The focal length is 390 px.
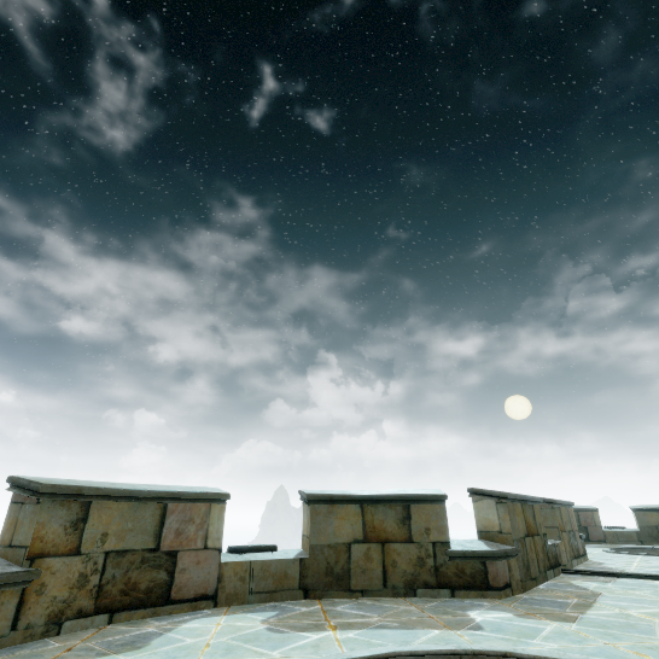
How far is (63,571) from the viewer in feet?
12.7

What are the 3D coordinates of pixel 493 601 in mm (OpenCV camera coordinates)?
(2286, 3875, 5191)

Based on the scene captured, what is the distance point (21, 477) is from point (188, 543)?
213cm

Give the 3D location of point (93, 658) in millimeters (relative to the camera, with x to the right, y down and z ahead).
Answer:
(-2008, 2835, 3077)

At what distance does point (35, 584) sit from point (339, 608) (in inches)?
136

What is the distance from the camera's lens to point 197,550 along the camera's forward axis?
4970mm

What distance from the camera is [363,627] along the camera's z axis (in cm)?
398

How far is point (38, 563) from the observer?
372 centimetres

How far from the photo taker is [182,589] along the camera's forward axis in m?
4.70

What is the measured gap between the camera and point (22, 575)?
3.53 meters

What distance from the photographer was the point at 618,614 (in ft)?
14.6

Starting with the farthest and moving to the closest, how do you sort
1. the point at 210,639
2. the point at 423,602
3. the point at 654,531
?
the point at 654,531, the point at 423,602, the point at 210,639

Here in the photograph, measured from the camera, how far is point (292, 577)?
5.40 meters

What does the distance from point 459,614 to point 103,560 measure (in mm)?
4248

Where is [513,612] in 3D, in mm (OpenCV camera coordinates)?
(2274, 3559, 4581)

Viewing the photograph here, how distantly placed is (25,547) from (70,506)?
500mm

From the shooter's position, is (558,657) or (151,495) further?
(151,495)

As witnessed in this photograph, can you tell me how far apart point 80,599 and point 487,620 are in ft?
14.8

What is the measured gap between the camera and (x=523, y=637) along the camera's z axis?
11.8 ft

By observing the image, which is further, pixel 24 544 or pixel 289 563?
pixel 289 563

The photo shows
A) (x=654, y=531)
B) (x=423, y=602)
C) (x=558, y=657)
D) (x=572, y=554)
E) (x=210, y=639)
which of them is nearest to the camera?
(x=558, y=657)

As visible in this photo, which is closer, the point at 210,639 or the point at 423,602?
the point at 210,639

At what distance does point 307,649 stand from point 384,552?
2759 millimetres
